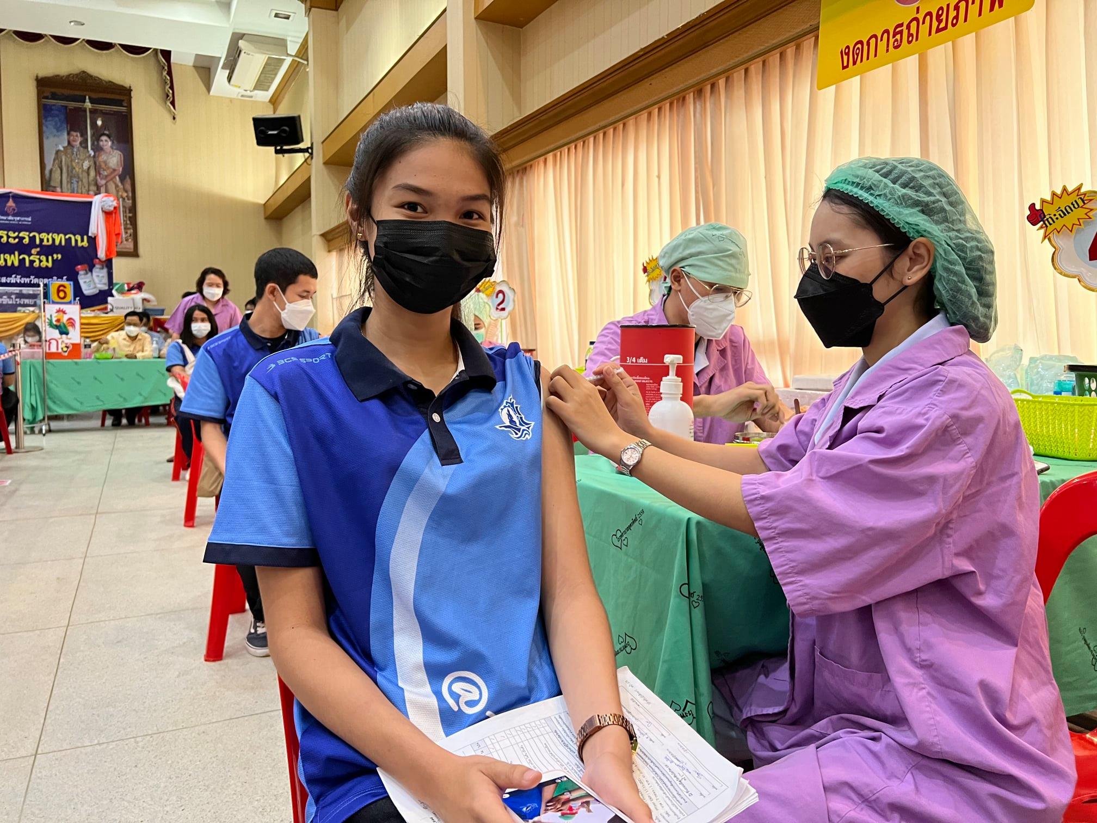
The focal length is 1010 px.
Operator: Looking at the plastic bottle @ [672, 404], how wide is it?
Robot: 0.06m
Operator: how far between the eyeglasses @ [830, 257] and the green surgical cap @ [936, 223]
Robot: 0.14m
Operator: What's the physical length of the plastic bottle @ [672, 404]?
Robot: 0.12m
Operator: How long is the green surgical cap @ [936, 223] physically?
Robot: 0.25m
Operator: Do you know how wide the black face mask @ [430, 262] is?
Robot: 0.15m
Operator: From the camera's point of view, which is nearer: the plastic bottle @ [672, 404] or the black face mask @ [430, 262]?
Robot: The black face mask
